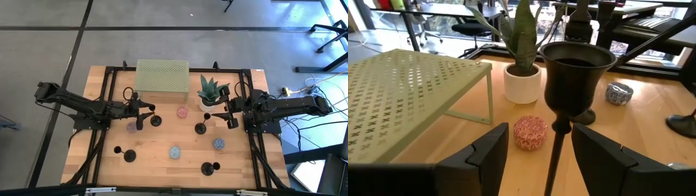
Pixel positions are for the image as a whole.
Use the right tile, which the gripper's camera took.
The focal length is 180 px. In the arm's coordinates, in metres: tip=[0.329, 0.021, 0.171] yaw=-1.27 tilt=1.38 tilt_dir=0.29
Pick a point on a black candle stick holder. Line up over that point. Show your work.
Black candle stick holder: at (568, 90)
Where the gripper would land: (539, 130)
Offset right in the picture ≈ 0.010 m
Offset up in the picture ≈ -0.009 m (as if seen from straight overhead; perspective puts the point's pixel above the landing spot)
Picture right, in the arm's axes = (cos(yaw), sin(yaw)) = (cos(-1.27), sin(-1.27)) = (0.296, -0.955)
Picture up, in the arm's axes = (-sin(yaw), cos(yaw)) = (0.955, 0.296)
Move = offset right · picture right + offset up · picture up = 0.010 · (0.296, -0.955) + (-0.009) · (0.955, 0.296) = (-0.006, -0.012) m
Target = tip + move = (0.329, 0.021) + (-0.006, -0.012) = (0.323, 0.009) m
Length of the move = √((-0.006)² + (-0.012)²) = 0.013 m
Lined up before the move (within 0.02 m)? 0.013 < 0.02, so yes
